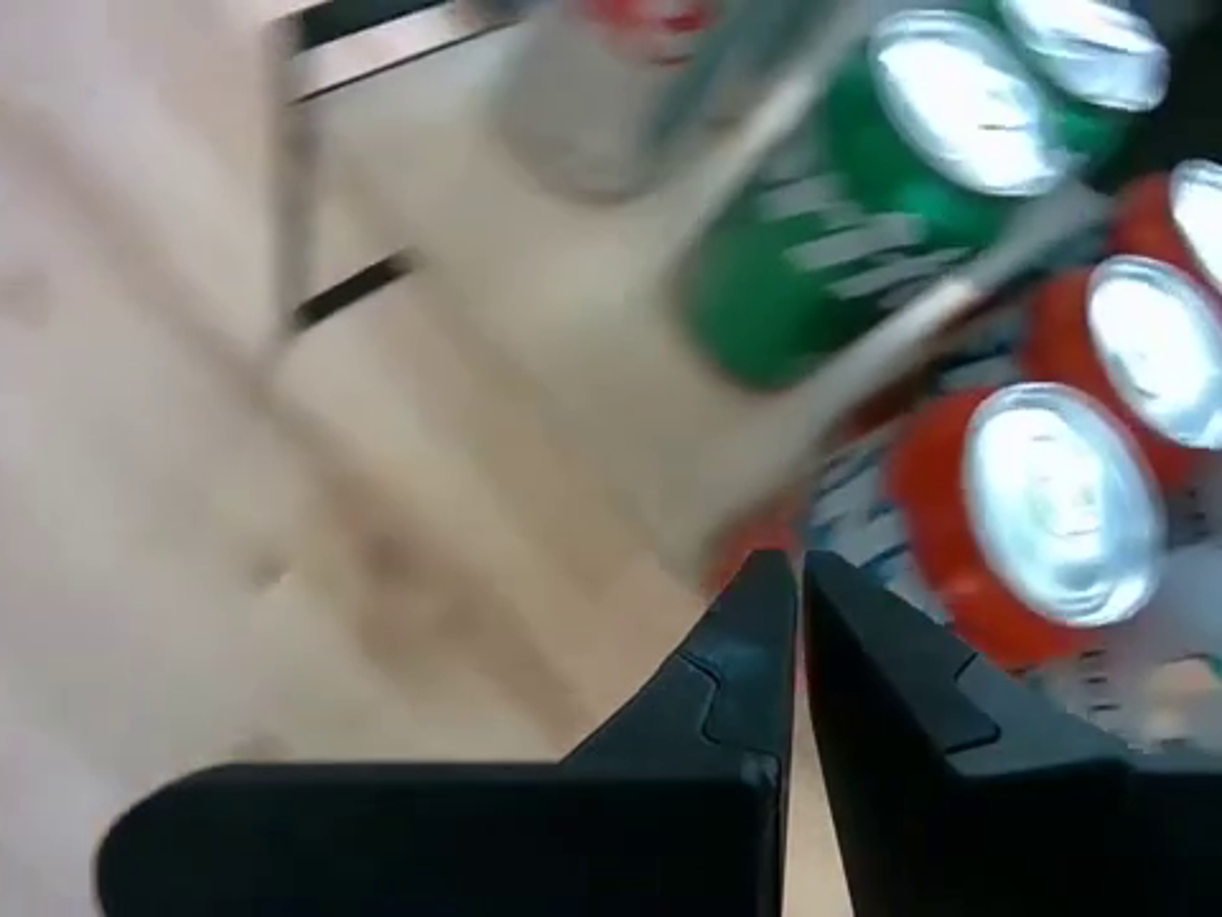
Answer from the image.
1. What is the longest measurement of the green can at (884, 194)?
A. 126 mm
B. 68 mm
A
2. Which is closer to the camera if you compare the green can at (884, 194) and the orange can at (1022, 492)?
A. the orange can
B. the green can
A
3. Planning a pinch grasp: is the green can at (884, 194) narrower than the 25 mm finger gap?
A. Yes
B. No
B
